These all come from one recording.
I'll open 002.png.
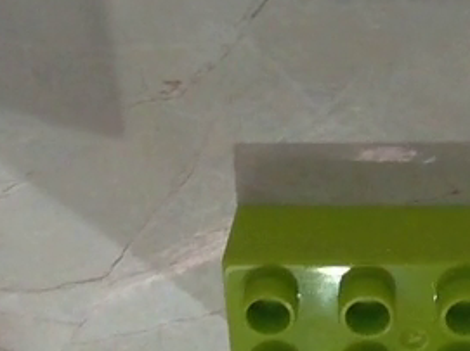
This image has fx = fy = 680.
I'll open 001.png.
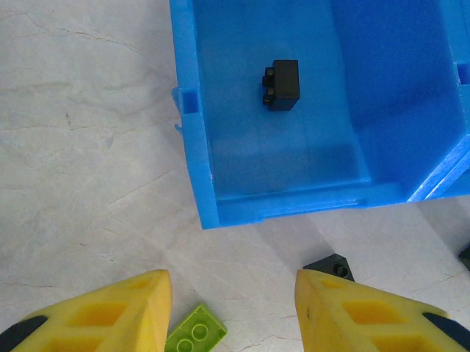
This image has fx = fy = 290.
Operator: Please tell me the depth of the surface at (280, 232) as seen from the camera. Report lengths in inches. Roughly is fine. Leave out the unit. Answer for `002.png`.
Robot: 5
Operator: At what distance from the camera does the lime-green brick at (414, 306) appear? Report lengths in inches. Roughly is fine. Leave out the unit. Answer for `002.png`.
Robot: 4
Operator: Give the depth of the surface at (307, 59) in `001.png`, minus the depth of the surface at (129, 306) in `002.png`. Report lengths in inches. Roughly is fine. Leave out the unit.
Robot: 5
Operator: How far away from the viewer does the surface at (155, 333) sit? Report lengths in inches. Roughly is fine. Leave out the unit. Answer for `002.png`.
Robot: 6
